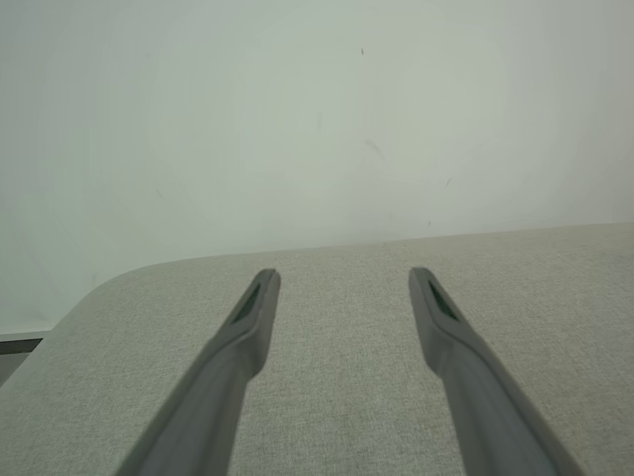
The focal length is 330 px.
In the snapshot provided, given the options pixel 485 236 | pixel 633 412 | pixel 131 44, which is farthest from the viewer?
pixel 131 44

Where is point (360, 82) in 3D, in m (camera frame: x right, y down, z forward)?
(0.077, -0.275, 0.567)

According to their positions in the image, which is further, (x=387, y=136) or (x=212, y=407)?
(x=387, y=136)

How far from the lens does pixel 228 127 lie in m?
0.590

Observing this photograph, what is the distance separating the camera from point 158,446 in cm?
5.4

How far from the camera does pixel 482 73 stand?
1.872 ft

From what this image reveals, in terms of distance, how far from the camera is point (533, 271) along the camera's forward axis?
0.331m

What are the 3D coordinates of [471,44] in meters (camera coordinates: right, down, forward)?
(0.271, -0.341, 0.548)

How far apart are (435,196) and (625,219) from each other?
50.8 centimetres

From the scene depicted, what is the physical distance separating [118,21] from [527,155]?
2.565ft

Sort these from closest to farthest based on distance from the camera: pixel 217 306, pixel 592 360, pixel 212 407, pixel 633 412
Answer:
pixel 212 407
pixel 633 412
pixel 592 360
pixel 217 306

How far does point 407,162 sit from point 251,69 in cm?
33.3

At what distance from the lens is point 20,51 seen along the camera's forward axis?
0.518 metres

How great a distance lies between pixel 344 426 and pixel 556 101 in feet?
2.339

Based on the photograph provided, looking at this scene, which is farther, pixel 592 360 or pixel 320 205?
pixel 320 205

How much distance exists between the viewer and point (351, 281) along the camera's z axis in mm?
343

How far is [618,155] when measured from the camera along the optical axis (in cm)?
65.9

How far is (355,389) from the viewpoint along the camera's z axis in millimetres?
224

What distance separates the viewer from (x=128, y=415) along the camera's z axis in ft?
0.761

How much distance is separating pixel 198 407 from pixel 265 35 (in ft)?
1.951

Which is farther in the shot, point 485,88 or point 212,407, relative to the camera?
point 485,88

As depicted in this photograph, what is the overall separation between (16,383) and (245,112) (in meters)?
0.474

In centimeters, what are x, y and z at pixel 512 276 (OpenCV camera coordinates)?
(20.1, 4.0, 32.6)
